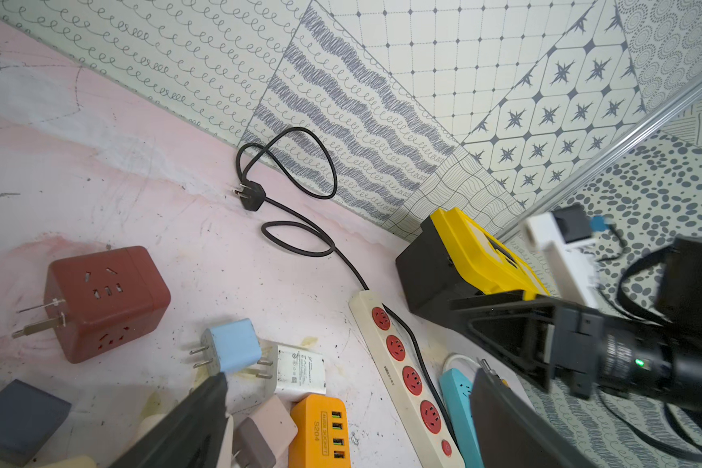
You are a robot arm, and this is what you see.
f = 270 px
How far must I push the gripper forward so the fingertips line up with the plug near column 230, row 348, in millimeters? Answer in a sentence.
The along-axis distance from the fingertips to the plug near column 230, row 348 works out to 121 mm.
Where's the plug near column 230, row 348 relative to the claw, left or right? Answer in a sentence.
Measured against the claw, the plug near column 230, row 348 lies left.
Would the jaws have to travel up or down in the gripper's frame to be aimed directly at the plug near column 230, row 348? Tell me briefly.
Move the gripper down.
